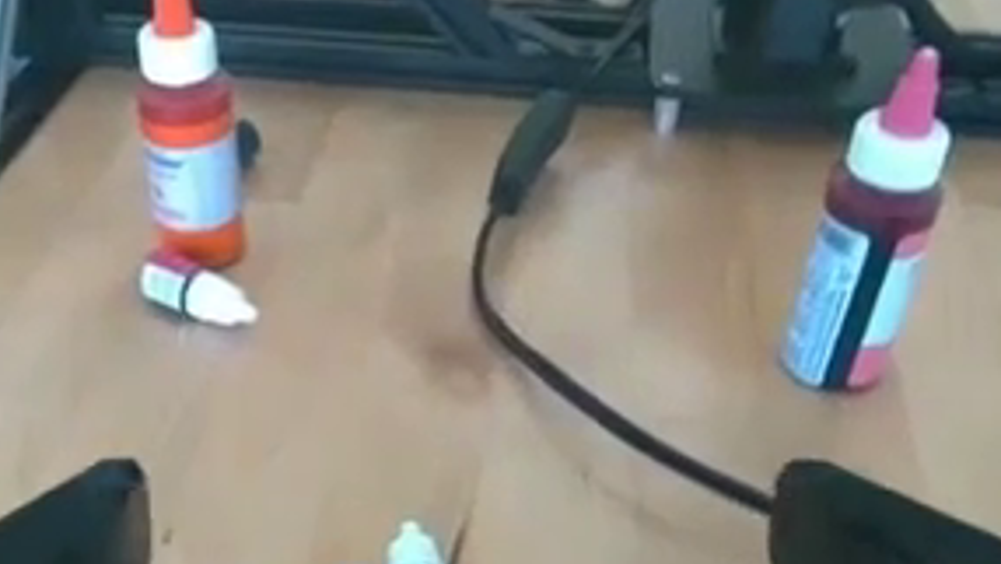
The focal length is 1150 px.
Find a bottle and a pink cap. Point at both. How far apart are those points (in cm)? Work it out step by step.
Bottle: at (883, 190), depth ≈ 34.6 cm
Pink cap: at (908, 113), depth ≈ 33.6 cm
Difference in the image plane ≈ 2.2 cm
Depth difference = 34.6 − 33.6 = 1.0 cm
Total distance = √(difference in the image plane² + depth difference²) = √(2.2² + 1.0²) = 2.4 cm
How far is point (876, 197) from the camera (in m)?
0.348
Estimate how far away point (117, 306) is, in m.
0.435
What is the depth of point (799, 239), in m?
0.460
